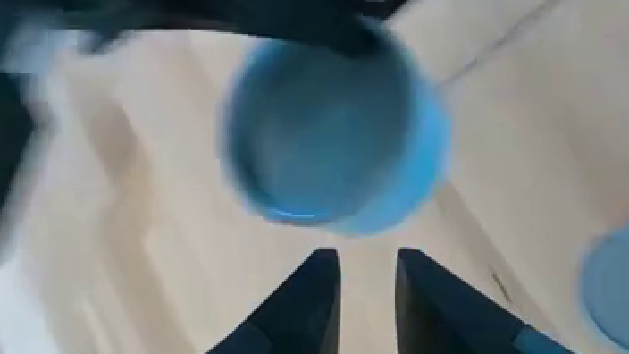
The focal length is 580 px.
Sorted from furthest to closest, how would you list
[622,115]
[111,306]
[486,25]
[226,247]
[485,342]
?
[111,306] > [226,247] > [486,25] > [622,115] > [485,342]

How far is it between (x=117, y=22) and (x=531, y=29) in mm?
279

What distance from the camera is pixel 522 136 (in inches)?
13.42

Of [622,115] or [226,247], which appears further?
[226,247]

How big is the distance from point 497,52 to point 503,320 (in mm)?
304

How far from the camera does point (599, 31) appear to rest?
0.327m

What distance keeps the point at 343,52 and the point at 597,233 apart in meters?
0.224

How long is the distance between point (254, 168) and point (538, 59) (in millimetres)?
231

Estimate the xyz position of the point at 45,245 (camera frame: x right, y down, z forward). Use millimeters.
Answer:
(-265, 68, 565)

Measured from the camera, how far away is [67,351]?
1.781ft

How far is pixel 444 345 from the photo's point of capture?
0.076 metres

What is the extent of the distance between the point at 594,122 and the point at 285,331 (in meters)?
0.305

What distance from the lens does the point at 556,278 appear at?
32.8 centimetres

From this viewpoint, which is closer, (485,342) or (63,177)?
(485,342)

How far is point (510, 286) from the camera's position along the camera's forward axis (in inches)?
14.91

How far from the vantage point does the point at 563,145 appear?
1.086 ft

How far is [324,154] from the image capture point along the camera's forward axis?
6.87 inches

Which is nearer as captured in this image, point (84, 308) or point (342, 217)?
point (342, 217)

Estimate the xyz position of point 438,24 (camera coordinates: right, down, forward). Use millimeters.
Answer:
(88, -109, 412)

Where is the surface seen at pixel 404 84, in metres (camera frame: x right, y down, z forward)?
(0.025, -0.026, 0.163)

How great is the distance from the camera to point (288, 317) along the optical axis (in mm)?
75

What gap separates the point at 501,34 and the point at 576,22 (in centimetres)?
6.5

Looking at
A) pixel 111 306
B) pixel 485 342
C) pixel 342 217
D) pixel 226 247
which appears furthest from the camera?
pixel 111 306
